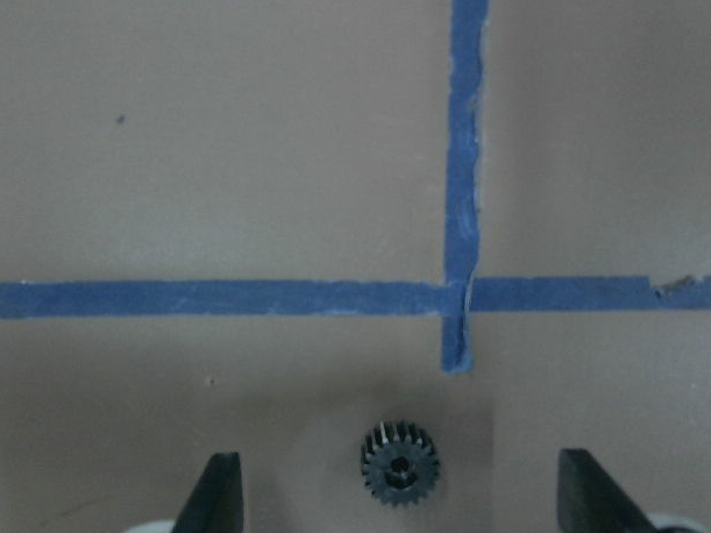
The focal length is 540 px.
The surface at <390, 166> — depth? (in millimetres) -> Looks like 148mm.
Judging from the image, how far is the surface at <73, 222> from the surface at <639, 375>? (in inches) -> Roughly 6.6in in a straight line.
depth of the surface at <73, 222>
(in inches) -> Estimated at 5.8in.
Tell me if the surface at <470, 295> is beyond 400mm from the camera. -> no
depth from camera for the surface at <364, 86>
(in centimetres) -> Close to 14.6cm.
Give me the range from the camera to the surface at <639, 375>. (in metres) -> Looks like 0.159m.
